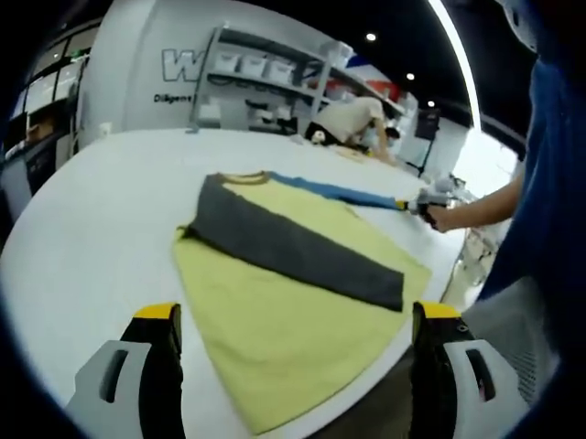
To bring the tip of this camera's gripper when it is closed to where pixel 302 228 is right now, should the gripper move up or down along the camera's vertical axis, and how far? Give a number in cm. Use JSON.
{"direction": "up", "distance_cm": 3.6}

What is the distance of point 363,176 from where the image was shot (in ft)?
2.569

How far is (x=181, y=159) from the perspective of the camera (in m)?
0.458

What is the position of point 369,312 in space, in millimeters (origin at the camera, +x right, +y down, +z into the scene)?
(86, 111, 202)

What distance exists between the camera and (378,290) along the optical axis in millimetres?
236

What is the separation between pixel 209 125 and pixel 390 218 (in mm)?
1984

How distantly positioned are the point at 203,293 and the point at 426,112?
2534mm

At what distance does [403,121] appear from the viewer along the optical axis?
409.9 centimetres

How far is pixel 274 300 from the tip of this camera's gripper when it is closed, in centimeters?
7.7

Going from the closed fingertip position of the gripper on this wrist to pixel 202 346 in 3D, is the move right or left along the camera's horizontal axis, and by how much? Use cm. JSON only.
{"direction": "left", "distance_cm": 7.8}

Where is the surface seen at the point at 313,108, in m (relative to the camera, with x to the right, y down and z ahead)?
(0.220, -1.500, 2.325)

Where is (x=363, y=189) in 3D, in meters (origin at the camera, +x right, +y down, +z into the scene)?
(0.225, -0.099, 0.625)

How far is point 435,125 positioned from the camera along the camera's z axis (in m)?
1.434

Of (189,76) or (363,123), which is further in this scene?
(189,76)

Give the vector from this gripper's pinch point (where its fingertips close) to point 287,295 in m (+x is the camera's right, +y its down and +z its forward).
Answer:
(-0.008, 0.033, 0.076)

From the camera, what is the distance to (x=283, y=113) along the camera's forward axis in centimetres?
239.1

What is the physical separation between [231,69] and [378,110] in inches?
62.84

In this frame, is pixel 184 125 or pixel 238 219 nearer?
pixel 238 219

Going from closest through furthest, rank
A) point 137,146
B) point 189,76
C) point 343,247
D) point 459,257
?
point 343,247 < point 459,257 < point 137,146 < point 189,76

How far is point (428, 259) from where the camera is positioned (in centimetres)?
34.4

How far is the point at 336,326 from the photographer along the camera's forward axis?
17.9 centimetres

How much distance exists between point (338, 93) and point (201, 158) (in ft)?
9.615

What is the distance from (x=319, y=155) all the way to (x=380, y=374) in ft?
3.046

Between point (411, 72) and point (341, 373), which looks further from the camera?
point (411, 72)

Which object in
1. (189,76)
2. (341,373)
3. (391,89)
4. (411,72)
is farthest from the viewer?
(391,89)

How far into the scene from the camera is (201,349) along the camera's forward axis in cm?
12.2

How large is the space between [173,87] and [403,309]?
9.501 feet
